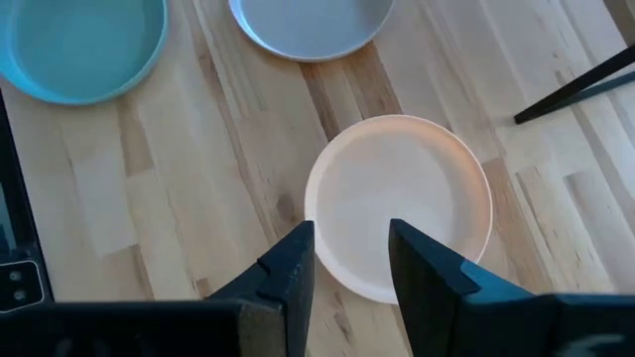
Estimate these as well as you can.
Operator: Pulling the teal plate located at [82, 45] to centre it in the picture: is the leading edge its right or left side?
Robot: Right
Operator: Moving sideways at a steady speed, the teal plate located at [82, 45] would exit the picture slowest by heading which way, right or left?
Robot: Right
